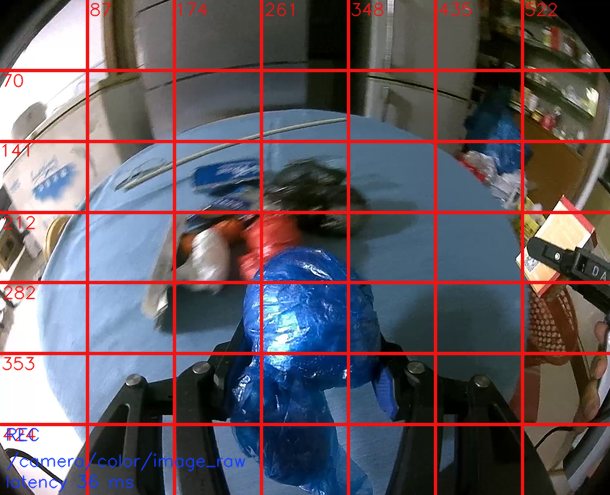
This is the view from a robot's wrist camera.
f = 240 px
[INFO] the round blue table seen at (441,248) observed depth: 26.2 cm
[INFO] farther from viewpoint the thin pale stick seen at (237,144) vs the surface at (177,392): the thin pale stick seen at (237,144)
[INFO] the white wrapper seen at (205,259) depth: 20.8 cm
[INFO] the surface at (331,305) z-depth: 8.8 cm
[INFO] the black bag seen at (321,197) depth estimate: 25.4 cm
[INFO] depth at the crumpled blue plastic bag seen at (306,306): 8.8 cm
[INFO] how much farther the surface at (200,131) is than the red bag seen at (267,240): 37.5 cm
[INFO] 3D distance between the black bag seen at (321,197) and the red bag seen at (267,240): 8.1 cm
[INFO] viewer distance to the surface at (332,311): 8.6 cm
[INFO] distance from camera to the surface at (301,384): 7.9 cm
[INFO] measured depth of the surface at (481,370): 15.7 cm
